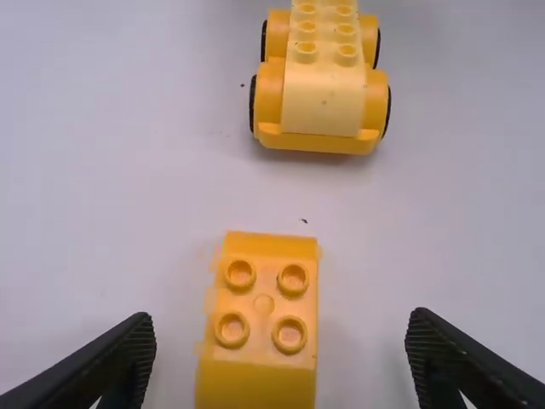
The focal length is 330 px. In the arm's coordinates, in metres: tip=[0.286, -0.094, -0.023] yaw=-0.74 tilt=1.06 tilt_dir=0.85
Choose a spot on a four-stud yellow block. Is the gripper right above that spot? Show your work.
Four-stud yellow block: pixel (262, 319)
Going straight down, the gripper lands at: (281, 328)
Offset right in the picture ≈ -0.005 m
Offset up in the picture ≈ 0.001 m
Picture right, in the arm's axes = (cos(yaw), sin(yaw)) = (cos(-0.74), sin(-0.74)) = (0.738, -0.674)
Picture up, in the arm's axes = (-sin(yaw), cos(yaw)) = (0.674, 0.738)
Move = offset right × picture right + offset up × picture up = -0.005 × (0.738, -0.674) + 0.001 × (0.674, 0.738) = (-0.003, 0.004) m
New position = tip + move = (0.286, -0.094) + (-0.003, 0.004) = (0.283, -0.090) m
Distance to move = √((-0.003)² + 0.004²) = 0.005 m
Lined up (within 0.02 m)? 0.005 < 0.02, so yes
